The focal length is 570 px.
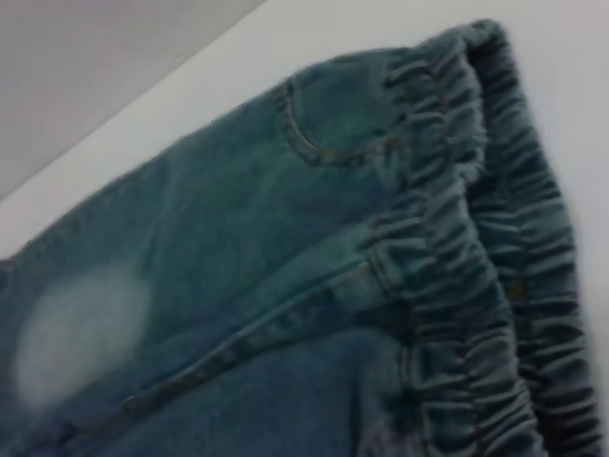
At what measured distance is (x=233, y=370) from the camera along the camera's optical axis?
292 millimetres

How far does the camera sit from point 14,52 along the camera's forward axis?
0.42 m

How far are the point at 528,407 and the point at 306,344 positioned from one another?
3.98 inches

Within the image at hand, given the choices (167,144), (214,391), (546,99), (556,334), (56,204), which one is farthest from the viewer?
(56,204)

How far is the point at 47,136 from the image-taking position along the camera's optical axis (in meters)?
0.52

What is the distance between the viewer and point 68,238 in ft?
1.56

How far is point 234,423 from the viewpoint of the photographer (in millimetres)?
280

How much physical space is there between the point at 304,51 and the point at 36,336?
305 mm

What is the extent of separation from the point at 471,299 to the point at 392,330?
37 millimetres

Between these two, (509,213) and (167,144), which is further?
(167,144)

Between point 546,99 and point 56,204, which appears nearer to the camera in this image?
point 546,99

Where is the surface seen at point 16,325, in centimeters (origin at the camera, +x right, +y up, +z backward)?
(-24.6, -8.0, -48.5)

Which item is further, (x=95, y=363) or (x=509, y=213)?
(x=95, y=363)

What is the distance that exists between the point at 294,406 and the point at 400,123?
140 mm

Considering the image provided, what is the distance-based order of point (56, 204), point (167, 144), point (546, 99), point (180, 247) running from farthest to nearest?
point (56, 204) > point (167, 144) > point (180, 247) > point (546, 99)

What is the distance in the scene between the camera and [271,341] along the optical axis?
27.6 centimetres

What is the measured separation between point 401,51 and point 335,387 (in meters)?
0.16

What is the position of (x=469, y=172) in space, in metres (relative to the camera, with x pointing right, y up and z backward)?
(0.065, 0.023, -0.239)

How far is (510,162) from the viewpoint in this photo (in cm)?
24.1

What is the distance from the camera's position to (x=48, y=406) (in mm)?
411

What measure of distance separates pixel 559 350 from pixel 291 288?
117 mm

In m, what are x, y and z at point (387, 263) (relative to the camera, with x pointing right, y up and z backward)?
(0.032, -0.014, -0.241)

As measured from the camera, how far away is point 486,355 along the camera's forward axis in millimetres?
217
